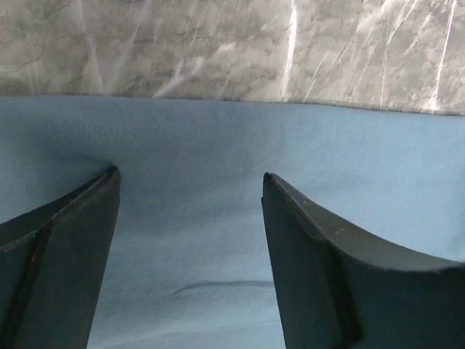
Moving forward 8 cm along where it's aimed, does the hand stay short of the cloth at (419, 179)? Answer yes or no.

No

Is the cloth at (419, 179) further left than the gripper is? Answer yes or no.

No

